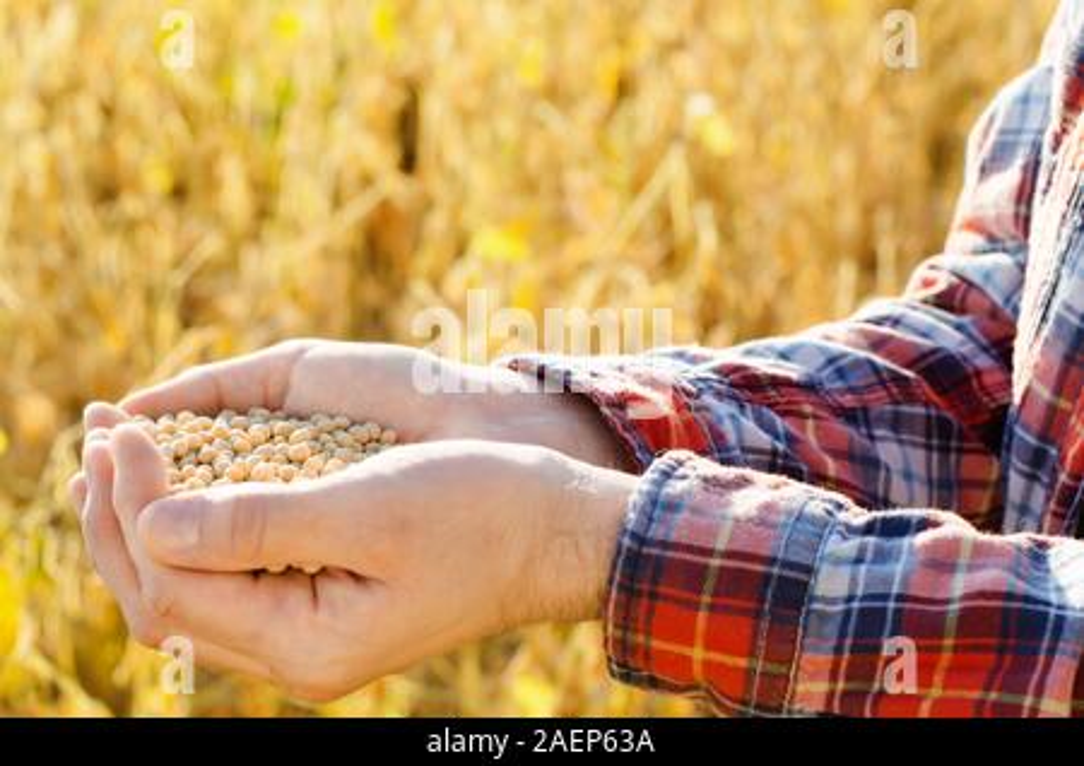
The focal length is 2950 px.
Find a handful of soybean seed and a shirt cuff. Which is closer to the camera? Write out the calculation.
Handful of soybean seed: pixel (261, 449), depth: about 120.3 cm
Shirt cuff: pixel (714, 584), depth: about 105.9 cm
Comparison: 105.9 < 120.3
Closer to the camera: shirt cuff
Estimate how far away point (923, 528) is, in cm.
105.3
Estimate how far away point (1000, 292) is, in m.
1.265
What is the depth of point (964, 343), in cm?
125.9
